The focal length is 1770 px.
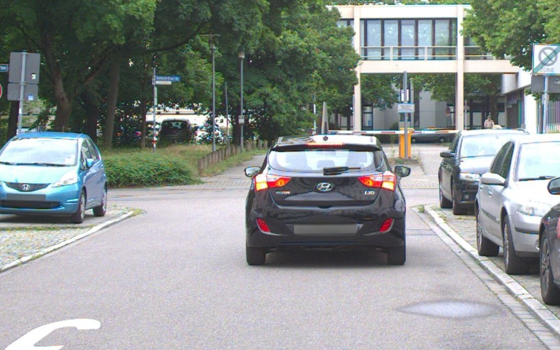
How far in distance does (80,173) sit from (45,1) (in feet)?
78.5

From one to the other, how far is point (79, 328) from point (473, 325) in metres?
3.09

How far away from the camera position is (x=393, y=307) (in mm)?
14879

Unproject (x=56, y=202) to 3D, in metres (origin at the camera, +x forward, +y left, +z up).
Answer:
(29.50, 3.71, -0.45)

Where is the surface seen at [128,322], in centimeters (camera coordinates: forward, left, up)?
(1416, 121, -117)

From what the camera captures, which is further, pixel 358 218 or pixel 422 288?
pixel 358 218

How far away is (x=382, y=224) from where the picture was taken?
18.8 metres

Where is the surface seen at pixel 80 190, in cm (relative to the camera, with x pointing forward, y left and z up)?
(2951, 332, -26)

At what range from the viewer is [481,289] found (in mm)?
16536

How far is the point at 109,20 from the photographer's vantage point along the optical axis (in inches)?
2019

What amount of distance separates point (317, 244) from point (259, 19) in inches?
1407

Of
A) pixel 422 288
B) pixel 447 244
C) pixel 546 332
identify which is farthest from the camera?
pixel 447 244

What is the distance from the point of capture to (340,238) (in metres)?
18.5

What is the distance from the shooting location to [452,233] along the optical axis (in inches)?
995

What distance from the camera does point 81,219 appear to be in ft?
97.8

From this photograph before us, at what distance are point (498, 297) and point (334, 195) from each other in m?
3.33

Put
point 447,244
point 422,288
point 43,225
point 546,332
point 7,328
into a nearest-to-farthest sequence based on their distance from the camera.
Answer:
point 546,332 < point 7,328 < point 422,288 < point 447,244 < point 43,225

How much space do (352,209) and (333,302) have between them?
3.28m

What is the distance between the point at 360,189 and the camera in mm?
18790

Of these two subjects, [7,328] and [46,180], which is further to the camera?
[46,180]

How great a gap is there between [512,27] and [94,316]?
6089 cm

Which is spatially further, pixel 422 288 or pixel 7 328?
pixel 422 288

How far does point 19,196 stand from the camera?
2907cm
